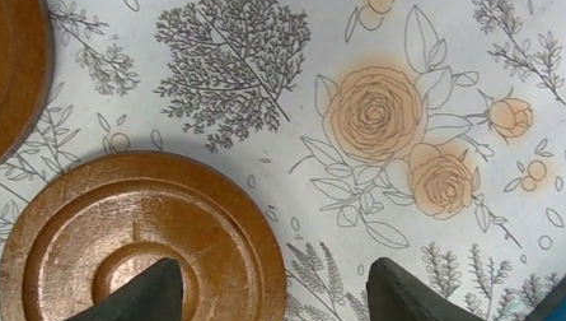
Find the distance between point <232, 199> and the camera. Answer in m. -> It's roughly 0.208m from the lens.
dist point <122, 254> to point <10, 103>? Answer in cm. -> My estimate is 6.7cm.
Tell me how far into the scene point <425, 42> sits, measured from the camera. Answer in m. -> Looks like 0.221m.
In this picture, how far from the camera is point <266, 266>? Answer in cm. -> Around 21.3cm.
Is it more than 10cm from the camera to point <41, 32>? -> yep
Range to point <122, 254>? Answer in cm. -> Somewhere near 20.9cm.
